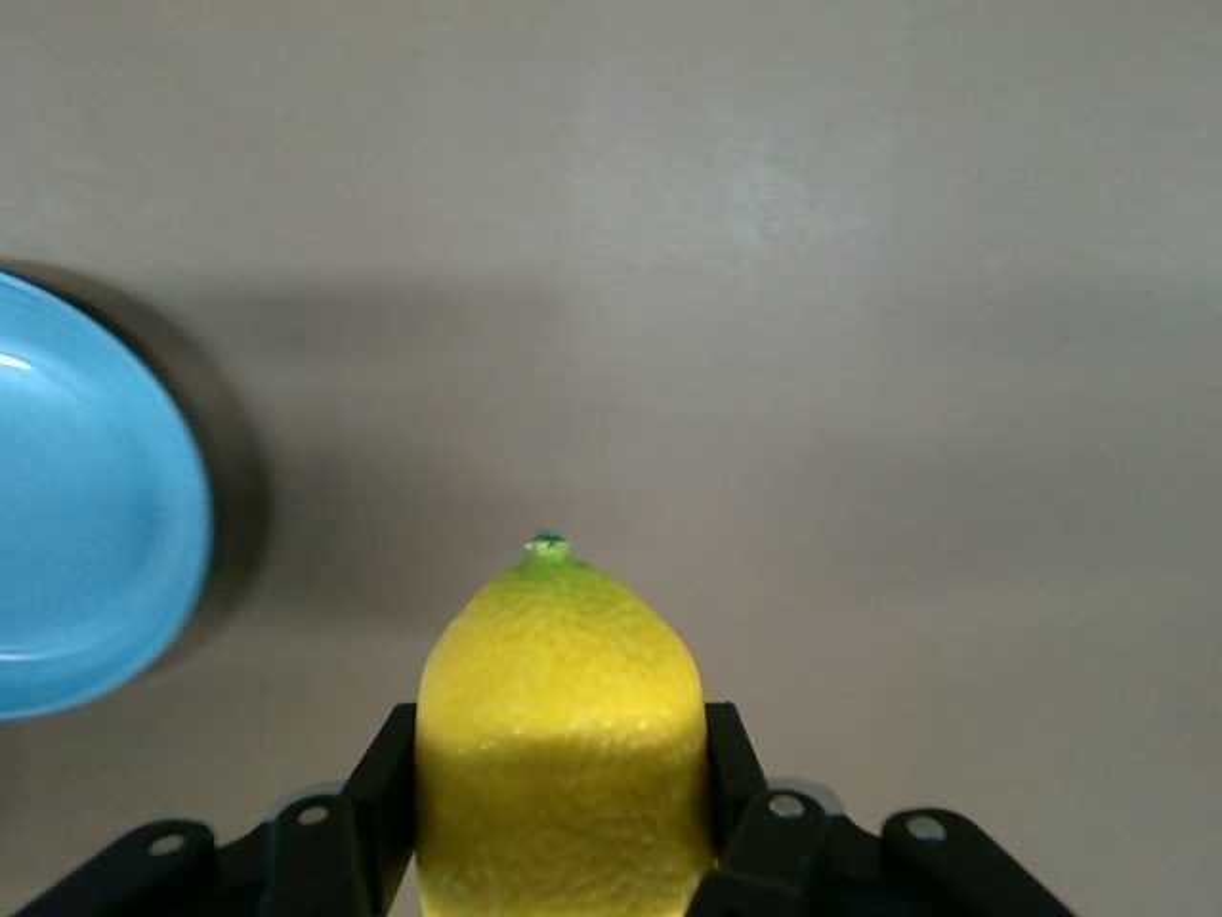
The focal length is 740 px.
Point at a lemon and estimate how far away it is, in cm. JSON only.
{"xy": [562, 765], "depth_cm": 11.3}
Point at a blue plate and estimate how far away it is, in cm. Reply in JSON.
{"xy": [104, 476], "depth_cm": 31.0}
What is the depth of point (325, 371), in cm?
32.3
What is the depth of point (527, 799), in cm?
11.3
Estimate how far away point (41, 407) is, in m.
0.301
